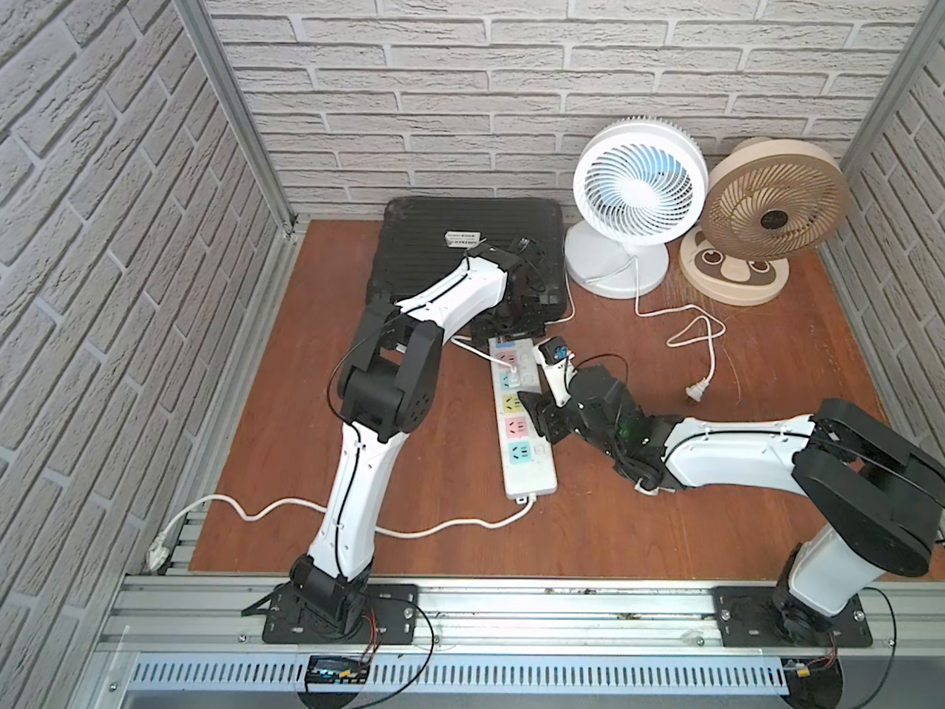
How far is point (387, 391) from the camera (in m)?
0.597
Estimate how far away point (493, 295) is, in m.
0.740
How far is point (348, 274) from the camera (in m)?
1.143
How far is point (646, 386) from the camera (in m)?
0.982
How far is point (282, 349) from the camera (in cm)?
102.9
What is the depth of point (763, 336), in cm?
105.2
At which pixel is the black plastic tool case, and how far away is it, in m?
(419, 237), 1.088 m
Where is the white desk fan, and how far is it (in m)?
(637, 195), 0.937 m
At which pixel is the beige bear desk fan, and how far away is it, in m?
(770, 203), 0.920 m
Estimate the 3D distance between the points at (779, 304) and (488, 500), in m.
0.671
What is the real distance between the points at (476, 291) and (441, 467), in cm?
34.8
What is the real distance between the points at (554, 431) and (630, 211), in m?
0.393
